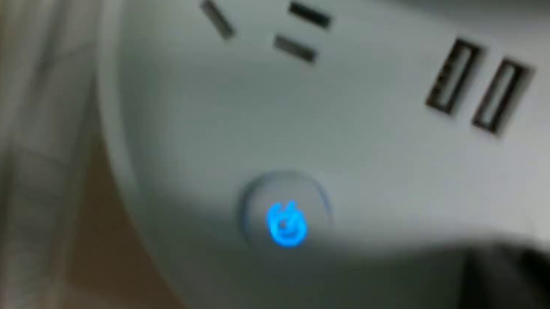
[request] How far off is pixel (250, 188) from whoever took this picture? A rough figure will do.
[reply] 12 cm
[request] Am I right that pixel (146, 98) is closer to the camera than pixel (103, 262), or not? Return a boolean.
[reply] True
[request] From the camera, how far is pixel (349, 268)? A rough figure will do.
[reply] 12 cm
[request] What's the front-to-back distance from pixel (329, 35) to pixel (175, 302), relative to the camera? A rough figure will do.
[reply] 4 cm
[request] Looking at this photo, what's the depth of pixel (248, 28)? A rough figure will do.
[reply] 11 cm
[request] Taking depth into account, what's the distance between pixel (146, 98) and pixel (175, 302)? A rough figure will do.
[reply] 6 cm
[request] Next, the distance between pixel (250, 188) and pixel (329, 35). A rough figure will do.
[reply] 3 cm
